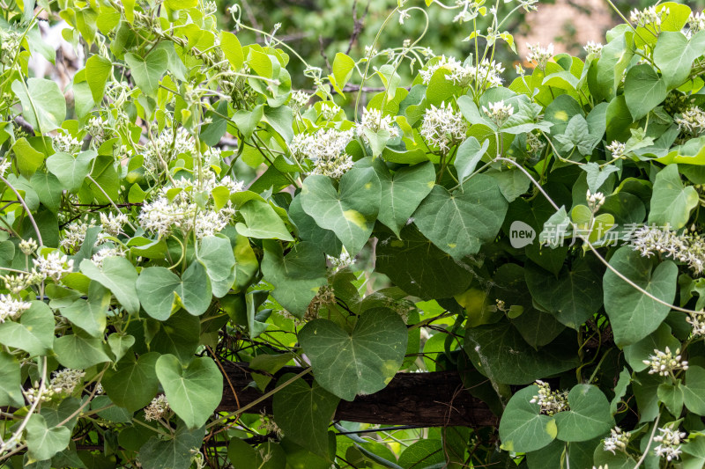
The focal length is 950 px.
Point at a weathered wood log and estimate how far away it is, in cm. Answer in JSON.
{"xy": [379, 406], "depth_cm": 100.3}
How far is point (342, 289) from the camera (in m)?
0.93
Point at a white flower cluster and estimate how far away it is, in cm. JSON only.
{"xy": [466, 72], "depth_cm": 87.5}
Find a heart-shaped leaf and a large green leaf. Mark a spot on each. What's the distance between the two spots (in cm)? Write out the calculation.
Heart-shaped leaf: pixel (356, 352), depth ≈ 87.9 cm
Large green leaf: pixel (516, 354), depth ≈ 90.2 cm
Difference in the image plane ≈ 15.2 cm
Depth difference = 90.2 − 87.9 = 2.3 cm
Total distance = √(difference in the image plane² + depth difference²) = √(15.2² + 2.3²) = 15.4 cm
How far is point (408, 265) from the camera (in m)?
0.88
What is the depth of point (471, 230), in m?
0.82
